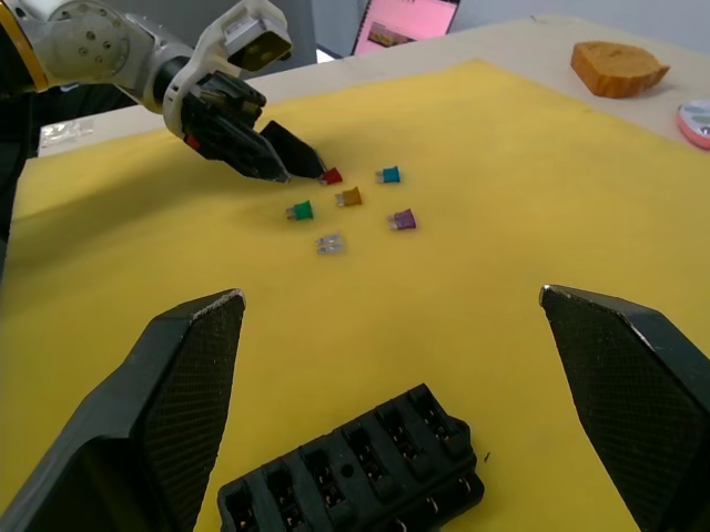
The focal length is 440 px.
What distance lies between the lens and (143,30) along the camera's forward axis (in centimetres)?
33.8

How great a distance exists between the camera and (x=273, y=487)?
0.538 feet

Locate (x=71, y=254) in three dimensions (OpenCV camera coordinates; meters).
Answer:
(-0.202, -0.005, 0.305)

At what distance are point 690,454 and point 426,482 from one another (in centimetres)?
11.5

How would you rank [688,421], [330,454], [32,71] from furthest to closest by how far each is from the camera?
[32,71] > [330,454] > [688,421]

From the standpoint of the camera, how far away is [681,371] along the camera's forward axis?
63mm

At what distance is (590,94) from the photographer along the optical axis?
1.692ft

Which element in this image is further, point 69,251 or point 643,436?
point 69,251

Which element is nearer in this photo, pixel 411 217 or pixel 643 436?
pixel 643 436

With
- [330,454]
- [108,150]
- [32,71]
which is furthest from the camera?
[108,150]

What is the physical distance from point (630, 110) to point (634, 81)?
0.132 feet

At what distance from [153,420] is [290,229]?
261 millimetres

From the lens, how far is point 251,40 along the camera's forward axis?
318 mm

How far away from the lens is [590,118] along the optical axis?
431mm

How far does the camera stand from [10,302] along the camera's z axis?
0.27m

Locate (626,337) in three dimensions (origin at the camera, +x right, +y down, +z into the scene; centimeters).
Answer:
(4.5, 1.3, 7.2)

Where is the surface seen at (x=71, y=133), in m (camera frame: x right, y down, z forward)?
(-0.307, -0.138, 0.464)

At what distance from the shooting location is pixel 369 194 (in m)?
0.35

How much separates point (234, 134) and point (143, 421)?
29.5cm

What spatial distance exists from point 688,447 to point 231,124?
32.3 cm

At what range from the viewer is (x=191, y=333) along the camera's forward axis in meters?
0.07

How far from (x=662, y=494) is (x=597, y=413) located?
1.8cm
